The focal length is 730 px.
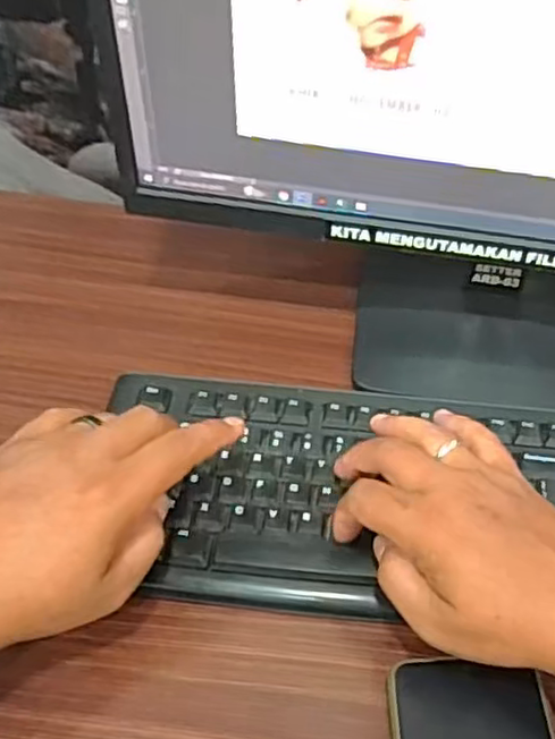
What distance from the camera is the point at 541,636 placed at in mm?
290

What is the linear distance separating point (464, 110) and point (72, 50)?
1.033ft

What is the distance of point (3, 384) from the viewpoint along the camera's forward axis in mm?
509

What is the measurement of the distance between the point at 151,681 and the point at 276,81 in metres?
0.330

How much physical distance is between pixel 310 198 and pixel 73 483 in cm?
24.5

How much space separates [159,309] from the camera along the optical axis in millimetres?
559

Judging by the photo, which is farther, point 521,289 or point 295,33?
point 521,289

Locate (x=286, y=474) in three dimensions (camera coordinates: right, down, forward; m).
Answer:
(0.006, 0.063, 0.423)

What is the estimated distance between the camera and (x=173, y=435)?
1.171 feet

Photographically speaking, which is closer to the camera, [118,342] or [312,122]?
[312,122]

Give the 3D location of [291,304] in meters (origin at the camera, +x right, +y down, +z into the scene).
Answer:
(0.013, -0.045, 0.567)

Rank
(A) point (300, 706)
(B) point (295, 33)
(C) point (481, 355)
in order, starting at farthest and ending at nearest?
(C) point (481, 355) > (B) point (295, 33) > (A) point (300, 706)

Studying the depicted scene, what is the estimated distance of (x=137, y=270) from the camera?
58.1 centimetres

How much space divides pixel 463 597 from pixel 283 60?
0.301 m

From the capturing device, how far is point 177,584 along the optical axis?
383 millimetres

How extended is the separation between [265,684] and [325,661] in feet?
0.109

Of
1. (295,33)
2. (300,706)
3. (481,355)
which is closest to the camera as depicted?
(300,706)

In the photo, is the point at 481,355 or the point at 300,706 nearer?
the point at 300,706

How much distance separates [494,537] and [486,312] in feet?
0.846

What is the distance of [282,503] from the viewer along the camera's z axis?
40.8 centimetres

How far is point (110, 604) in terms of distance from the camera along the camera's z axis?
33.3 centimetres

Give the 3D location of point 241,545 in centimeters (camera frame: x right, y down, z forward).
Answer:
(-1.9, 9.7, 38.8)

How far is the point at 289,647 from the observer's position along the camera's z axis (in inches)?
14.27
